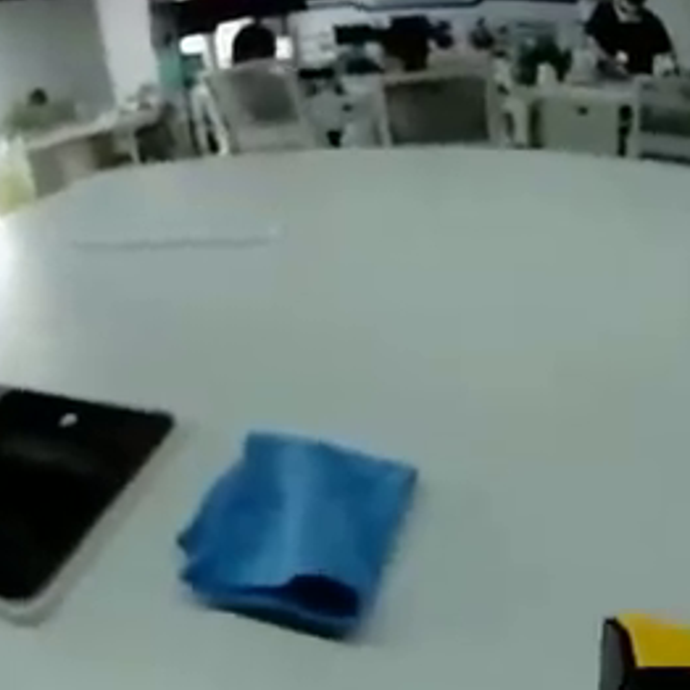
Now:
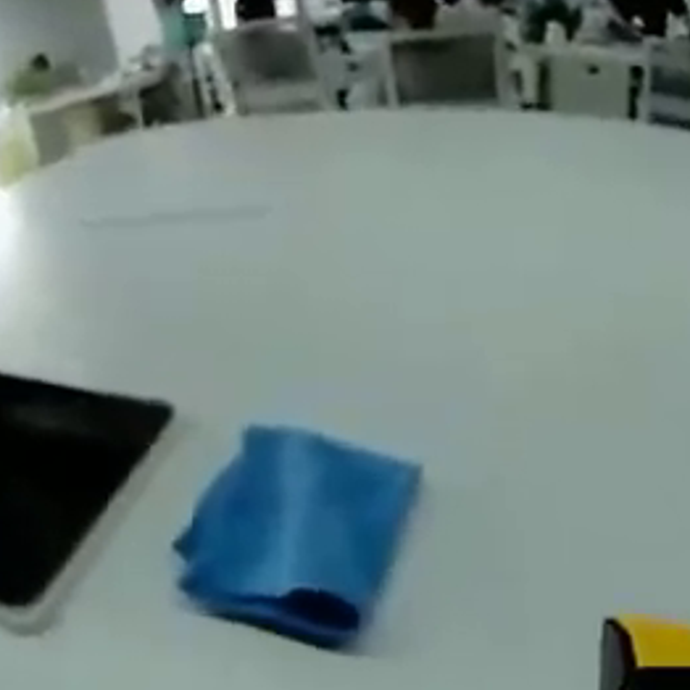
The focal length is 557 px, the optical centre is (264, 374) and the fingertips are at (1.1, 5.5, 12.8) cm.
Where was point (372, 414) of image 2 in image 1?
[369, 424]
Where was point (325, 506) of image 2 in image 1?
[328, 500]
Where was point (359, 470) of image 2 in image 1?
[358, 472]
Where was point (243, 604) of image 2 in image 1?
[244, 595]
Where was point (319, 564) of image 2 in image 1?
[323, 551]
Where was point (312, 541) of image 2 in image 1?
[314, 532]
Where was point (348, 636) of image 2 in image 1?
[349, 624]
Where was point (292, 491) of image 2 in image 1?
[294, 490]
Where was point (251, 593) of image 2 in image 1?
[251, 585]
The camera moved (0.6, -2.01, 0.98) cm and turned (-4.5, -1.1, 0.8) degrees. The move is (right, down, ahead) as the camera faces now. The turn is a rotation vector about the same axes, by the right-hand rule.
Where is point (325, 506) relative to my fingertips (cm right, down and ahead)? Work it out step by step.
Match in image 1: (328, 500)
Lens distortion: small
Corrected for the turn = (328, 500) rotated by (4.5, 1.1, -0.8) degrees = (339, 454)
Disparity in y = 454 - 506 = -52 px
Pixels from centre = 454 - 374 = 80 px
Depth = (focal length · move down - pixels from centre · move ahead) / disparity = (557 · (-2.01) - 80 · 0.98) / (-52) = (-1119.57 - 78.4) / (-52) = -1197.97 / (-52) = 23.0 cm
Right of the camera = (x - centre x) · depth / focal length = (325 - 264) · 23.0 / 557 = 2.5 cm
Down from the camera = (y - centre y) · depth / focal length = (506 - 374) · 23.0 / 557 = 5.5 cm
Offset = (right, down, depth) - fingertips = (2.5, 5.5, 23.0) - (1.1, 5.5, 12.8) = (1.4, 0.0, 10.2) cm
Would the fingertips close on that exact spot? no
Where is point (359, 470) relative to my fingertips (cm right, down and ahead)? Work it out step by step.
Match in image 1: (358, 472)
Lens distortion: small
Corrected for the turn = (358, 472) rotated by (4.5, 1.1, -0.8) degrees = (369, 426)
Disparity in y = 426 - 470 = -44 px
Pixels from centre = 426 - 374 = 52 px
Depth = (focal length · move down - pixels from centre · move ahead) / disparity = (557 · (-2.01) - 52 · 0.98) / (-44) = (-1119.57 - 50.96) / (-44) = -1170.53 / (-44) = 26.6 cm
Right of the camera = (x - centre x) · depth / focal length = (359 - 264) · 26.6 / 557 = 4.5 cm
Down from the camera = (y - centre y) · depth / focal length = (470 - 374) · 26.6 / 557 = 4.6 cm
Offset = (right, down, depth) - fingertips = (4.5, 4.6, 26.6) - (1.1, 5.5, 12.8) = (3.4, -0.9, 13.8) cm
Would the fingertips close on that exact spot? no
